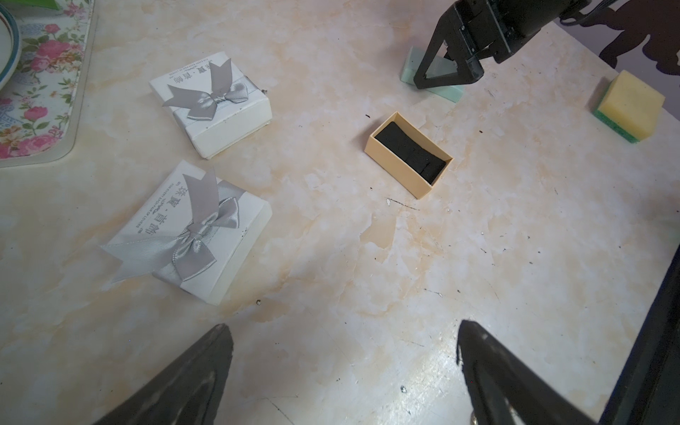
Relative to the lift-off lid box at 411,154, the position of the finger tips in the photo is lower.
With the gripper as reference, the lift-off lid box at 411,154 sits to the right.
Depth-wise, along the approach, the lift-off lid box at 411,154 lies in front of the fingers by 0.182 metres.
